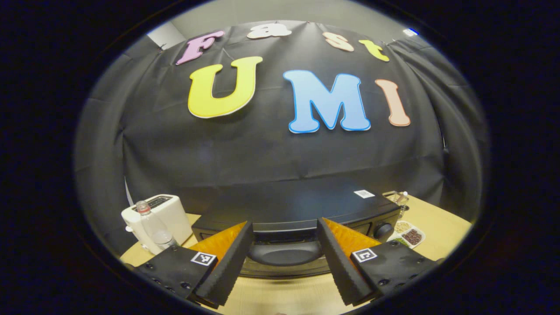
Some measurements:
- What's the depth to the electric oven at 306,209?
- Close to 21.6 cm.
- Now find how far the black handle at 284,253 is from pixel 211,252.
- Best guess: 9.5 cm.
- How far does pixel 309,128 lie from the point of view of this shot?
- I'd estimate 49.2 cm.
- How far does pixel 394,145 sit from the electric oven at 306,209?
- My estimate is 60.1 cm.
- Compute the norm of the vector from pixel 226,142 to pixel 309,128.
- Estimated: 31.4 cm.
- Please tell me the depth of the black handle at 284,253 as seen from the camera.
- Roughly 13.3 cm.
